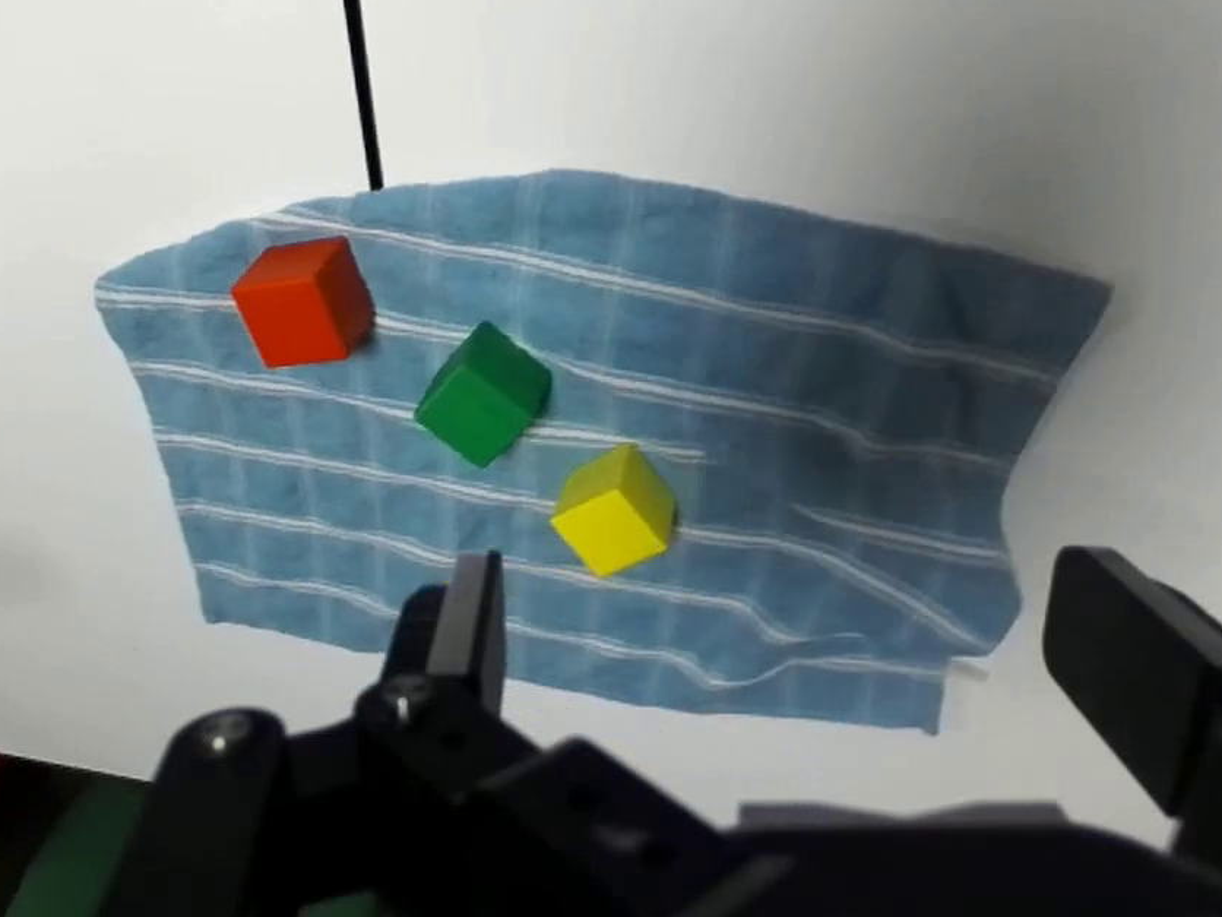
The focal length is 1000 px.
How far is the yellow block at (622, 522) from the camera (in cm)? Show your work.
True size ≈ 6.6 cm
Edge pixels: (580, 468), (650, 557)
Apparent size = √((650 − 580)² + (557 − 468)²) = 113 px
Distance from the camera = focal length × true size / apparent size = 1000 × 6.6 / 113 = 58.4 cm
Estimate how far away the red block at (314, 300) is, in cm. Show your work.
True size ≈ 6.7 cm
Edge pixels: (247, 328), (363, 280)
Apparent size = √((363 − 247)² + (328 − 280)²) = 126 px
Distance from the camera = focal length × true size / apparent size = 1000 × 6.7 / 126 = 53.2 cm
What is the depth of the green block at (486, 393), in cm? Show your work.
True size ≈ 6.6 cm
Edge pixels: (447, 443), (522, 350)
Apparent size = √((522 − 447)² + (443 − 350)²) = 119 px
Distance from the camera = focal length × true size / apparent size = 1000 × 6.6 / 119 = 55.5 cm
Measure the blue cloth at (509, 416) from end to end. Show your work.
True size ≈ 53.1 cm
Edge pixels: (116, 341), (1001, 510)
Apparent size = √((1001 − 116)² + (510 − 341)²) = 901 px
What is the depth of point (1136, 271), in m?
0.47
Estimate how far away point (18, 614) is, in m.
0.83
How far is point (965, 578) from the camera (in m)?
0.58
